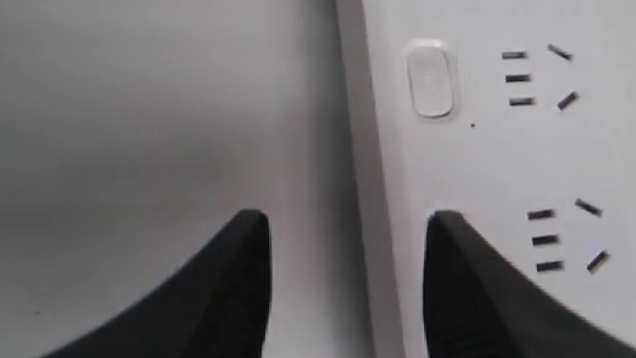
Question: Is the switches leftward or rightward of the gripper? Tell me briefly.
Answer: Right, judging by the image.

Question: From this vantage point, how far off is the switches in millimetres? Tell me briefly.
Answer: 160 millimetres from the camera.

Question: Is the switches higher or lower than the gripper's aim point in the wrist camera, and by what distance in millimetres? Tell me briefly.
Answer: A correction of 26 millimetres up.

